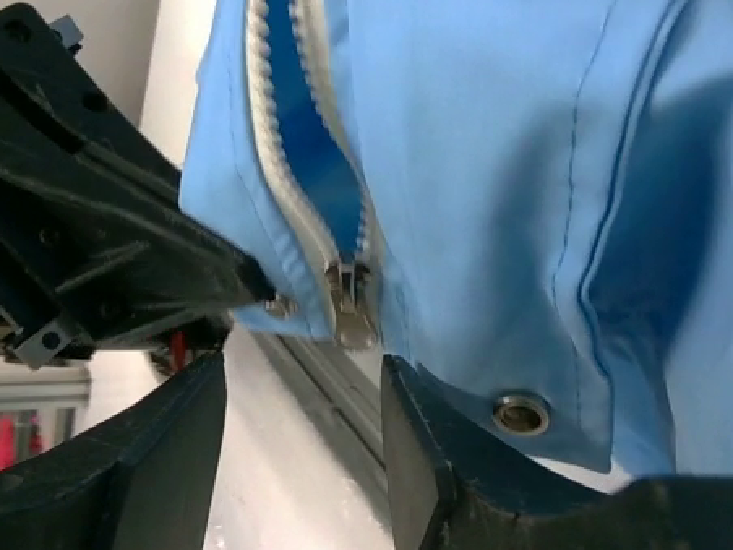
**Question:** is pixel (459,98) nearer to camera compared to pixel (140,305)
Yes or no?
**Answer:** Yes.

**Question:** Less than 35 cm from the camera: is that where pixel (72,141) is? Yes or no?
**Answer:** Yes.

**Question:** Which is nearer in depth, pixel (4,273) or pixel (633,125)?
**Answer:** Checking pixel (4,273) against pixel (633,125), the one with less depth is pixel (633,125).

